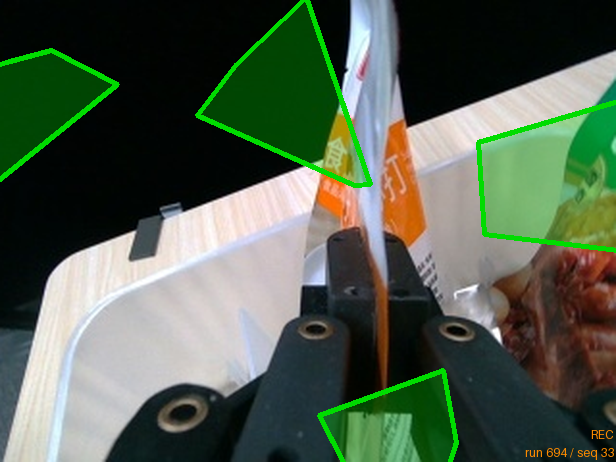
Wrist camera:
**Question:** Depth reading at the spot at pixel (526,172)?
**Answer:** Maybe 19.5cm.

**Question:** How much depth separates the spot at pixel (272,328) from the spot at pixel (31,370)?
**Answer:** Close to 6.3cm.

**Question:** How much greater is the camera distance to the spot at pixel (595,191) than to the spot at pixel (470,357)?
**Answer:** The spot at pixel (595,191) is 9.3cm farther back.

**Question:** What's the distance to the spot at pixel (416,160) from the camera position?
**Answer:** Maybe 32.7cm.

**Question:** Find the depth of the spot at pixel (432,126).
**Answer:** The camera is 35.1cm from the spot at pixel (432,126).

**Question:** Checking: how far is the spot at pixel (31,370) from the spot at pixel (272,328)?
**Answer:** That's roughly 18.4cm.

